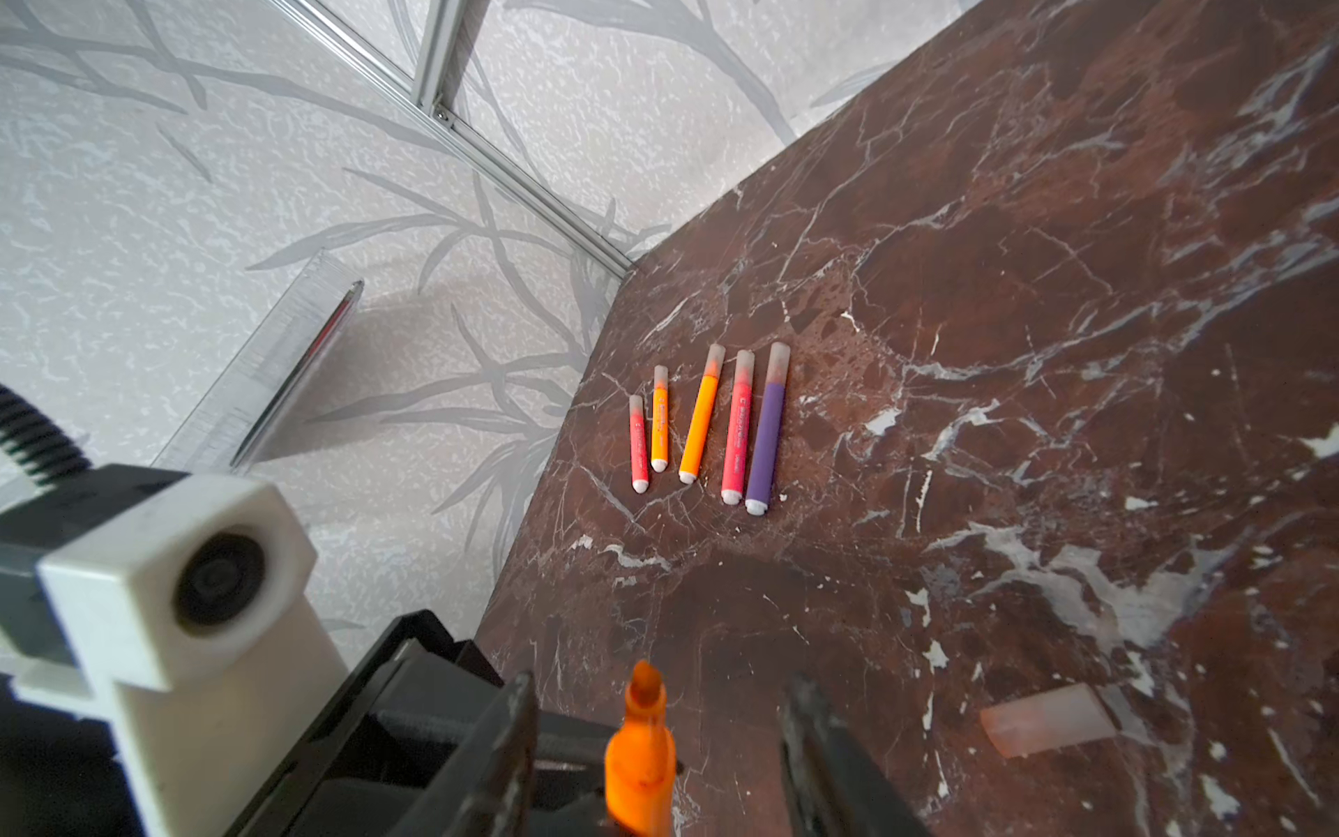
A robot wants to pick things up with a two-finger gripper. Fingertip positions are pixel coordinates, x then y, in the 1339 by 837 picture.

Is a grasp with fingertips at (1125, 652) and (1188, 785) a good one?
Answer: No

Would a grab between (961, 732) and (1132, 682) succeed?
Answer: Yes

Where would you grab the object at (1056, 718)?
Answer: [[1018, 667], [1080, 791]]

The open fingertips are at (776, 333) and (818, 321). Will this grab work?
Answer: No

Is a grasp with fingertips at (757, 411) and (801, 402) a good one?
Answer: Yes

